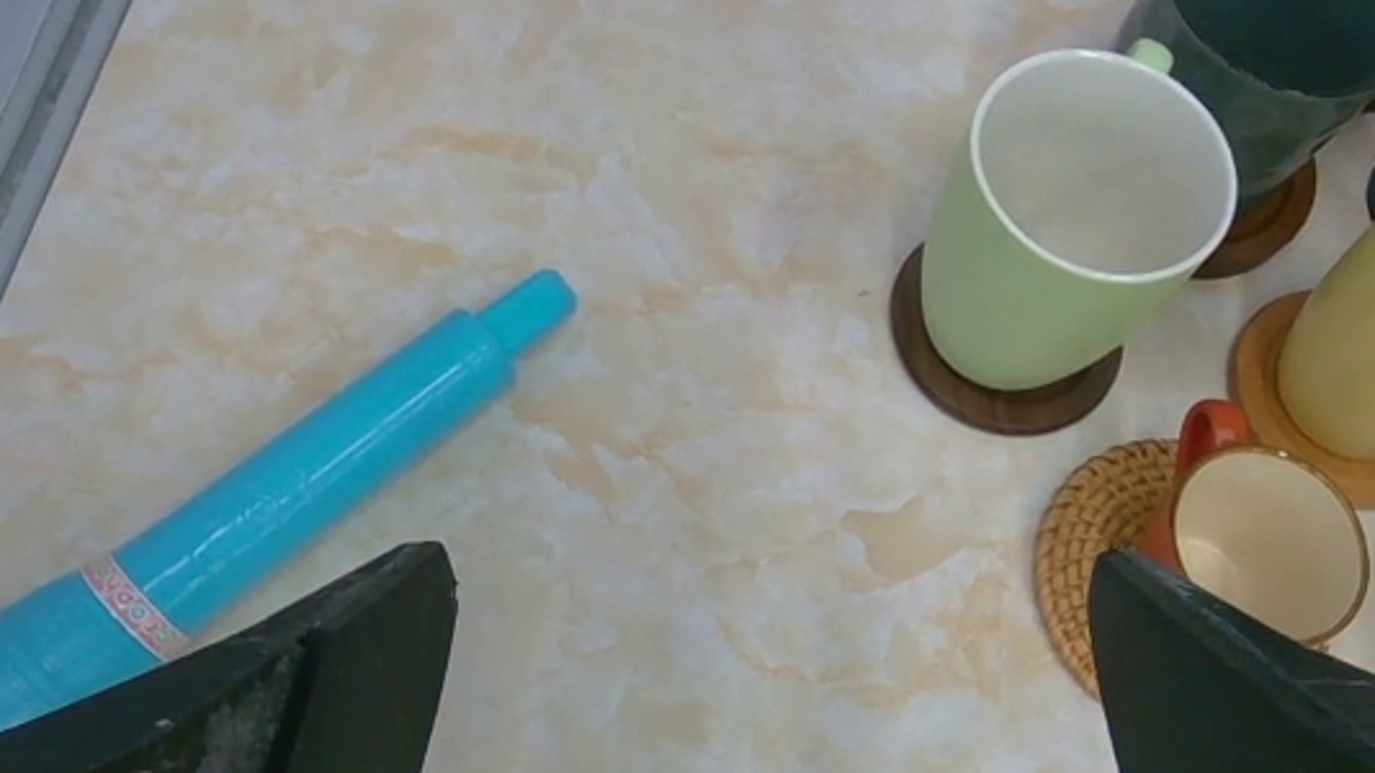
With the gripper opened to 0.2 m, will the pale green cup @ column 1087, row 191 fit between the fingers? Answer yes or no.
yes
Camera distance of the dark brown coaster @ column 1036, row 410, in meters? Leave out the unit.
0.407
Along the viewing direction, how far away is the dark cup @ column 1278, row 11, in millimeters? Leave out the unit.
415
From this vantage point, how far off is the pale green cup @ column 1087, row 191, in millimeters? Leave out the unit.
375
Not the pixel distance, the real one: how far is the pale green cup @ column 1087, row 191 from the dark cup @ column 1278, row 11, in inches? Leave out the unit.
4.7
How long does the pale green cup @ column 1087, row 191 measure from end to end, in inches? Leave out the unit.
4.4
